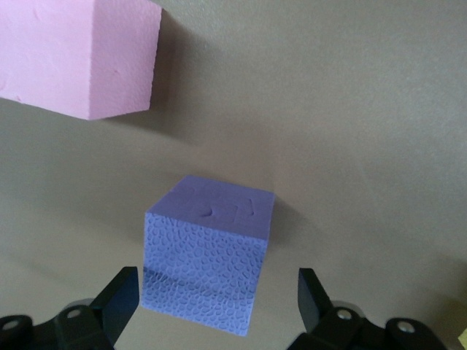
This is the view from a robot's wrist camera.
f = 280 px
To grab the pink block at x=76, y=57, should the operator jog the gripper to the left or right, as seen in the camera image?
A: left B: right
A

Which way do you tap the purple block at x=206, y=231, left or right in this view, to open the gap between it and the pink block at x=76, y=57?
A: right B: left
A

Cropping in from just one edge, from which edge, top or bottom, would the purple block at x=206, y=231 survive longer than the pink block at x=76, y=57?
A: top B: bottom
A

